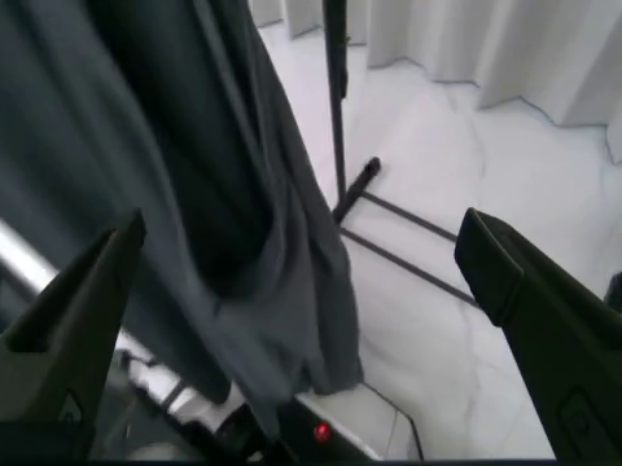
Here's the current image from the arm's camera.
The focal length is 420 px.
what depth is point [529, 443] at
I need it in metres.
I'd say 0.961 metres.
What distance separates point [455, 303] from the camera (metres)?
I'd say 1.113 metres.
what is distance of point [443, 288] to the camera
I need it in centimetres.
It's roughly 113.0 centimetres from the lens.
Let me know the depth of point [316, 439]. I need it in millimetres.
About 772 millimetres from the camera.
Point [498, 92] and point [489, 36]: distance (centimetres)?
~17.2 centimetres
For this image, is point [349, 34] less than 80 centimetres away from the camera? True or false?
false
